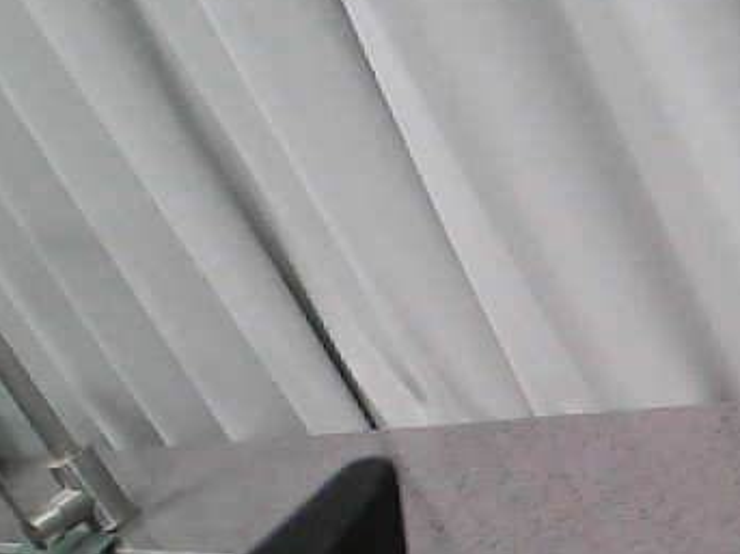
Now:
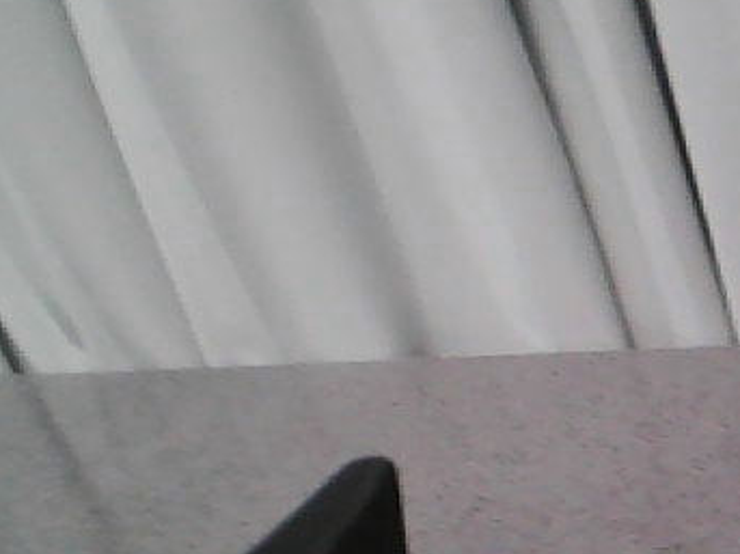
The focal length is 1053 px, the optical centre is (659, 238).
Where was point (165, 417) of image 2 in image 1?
[505, 467]
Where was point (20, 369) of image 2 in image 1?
[377, 426]
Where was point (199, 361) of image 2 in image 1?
[527, 412]
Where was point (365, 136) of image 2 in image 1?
[659, 197]
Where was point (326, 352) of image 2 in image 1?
[640, 399]
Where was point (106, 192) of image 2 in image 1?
[437, 267]
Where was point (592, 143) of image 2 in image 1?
out of view
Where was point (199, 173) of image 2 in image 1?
[515, 245]
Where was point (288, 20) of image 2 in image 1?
[581, 98]
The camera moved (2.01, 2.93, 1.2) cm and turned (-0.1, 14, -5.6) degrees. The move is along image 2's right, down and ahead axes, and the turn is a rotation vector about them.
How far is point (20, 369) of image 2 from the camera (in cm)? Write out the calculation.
In image 1: (377, 426)
Lens distortion: too large to triangulate
Depth by eye ≈ 96.2 cm
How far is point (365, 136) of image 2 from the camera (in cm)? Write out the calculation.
In image 1: (659, 197)
Lens distortion: small
With the camera's turn undone = (659, 197) rotated by (0.1, -14, 5.6) degrees = (401, 181)
Shift in y = 181 - 136 = 45 px
Pixels from centre = 181 - 238 = -57 px
Depth = (focal length * move down - pixels from centre * move ahead) / shift = (1053 * 2.93 - (-57) * 1.2) / 45 = (3085.29 - (-68.4)) / 45 = 3153.69 / 45 = 70.1 cm
